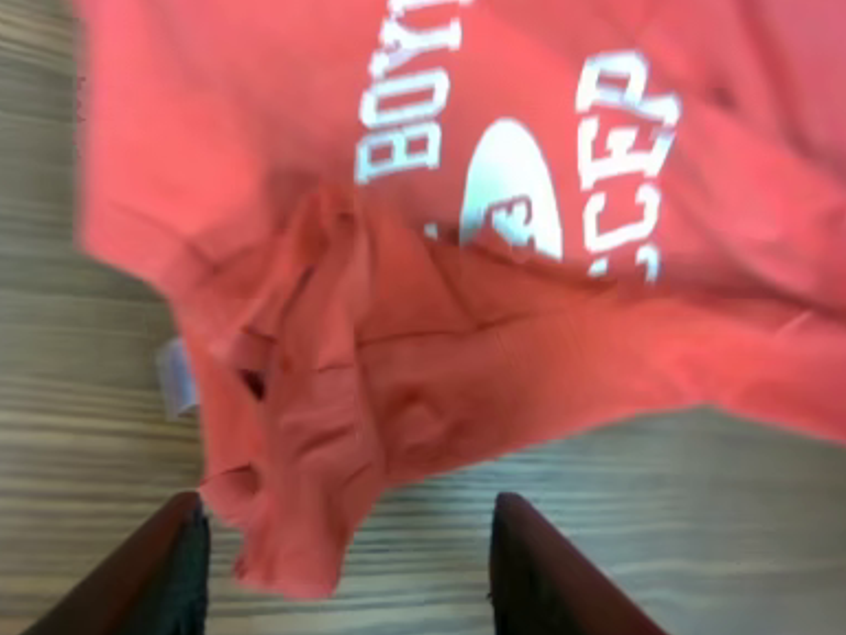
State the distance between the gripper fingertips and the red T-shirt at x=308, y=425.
Approx. 192 mm.
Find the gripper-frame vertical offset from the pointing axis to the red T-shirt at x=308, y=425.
Down 107 mm.
